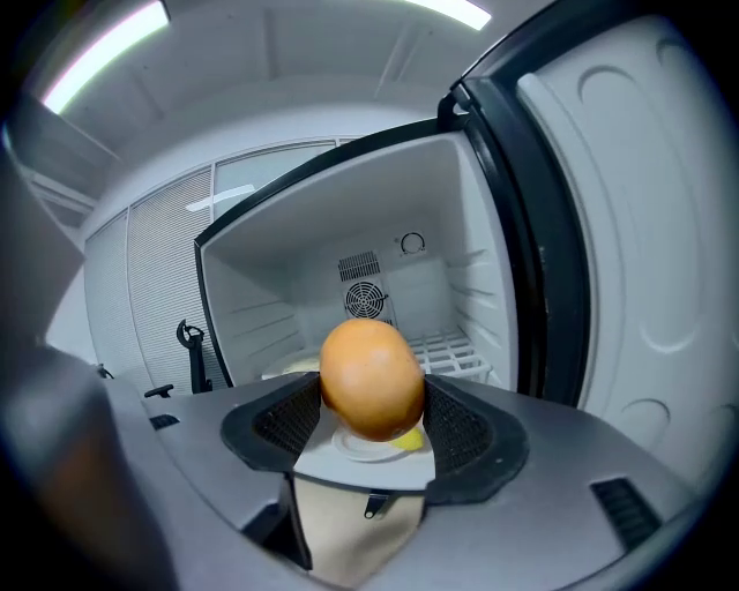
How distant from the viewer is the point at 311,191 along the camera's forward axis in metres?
0.16

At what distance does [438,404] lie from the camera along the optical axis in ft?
0.23

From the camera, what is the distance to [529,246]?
0.09m

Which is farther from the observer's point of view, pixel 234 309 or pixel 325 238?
pixel 325 238

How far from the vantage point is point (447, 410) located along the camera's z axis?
6.2 cm

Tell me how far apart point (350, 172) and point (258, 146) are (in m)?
1.73

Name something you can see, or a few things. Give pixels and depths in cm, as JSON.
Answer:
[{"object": "orange fruit", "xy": [370, 359], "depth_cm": 7.9}]

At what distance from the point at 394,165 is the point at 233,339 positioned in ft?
1.07

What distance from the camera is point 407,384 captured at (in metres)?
0.08

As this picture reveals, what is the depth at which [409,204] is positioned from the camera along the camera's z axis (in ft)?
0.80

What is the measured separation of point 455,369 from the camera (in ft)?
0.60

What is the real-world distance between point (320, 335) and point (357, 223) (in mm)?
267

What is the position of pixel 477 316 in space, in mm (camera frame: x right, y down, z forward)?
(126, 32, 189)

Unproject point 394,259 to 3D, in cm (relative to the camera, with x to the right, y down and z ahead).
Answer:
(4.3, -6.1, 33.8)

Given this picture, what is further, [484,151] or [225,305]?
[225,305]

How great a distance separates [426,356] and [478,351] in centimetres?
7.1

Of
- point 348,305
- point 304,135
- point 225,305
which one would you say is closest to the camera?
point 225,305

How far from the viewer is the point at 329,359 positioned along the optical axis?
0.287 feet
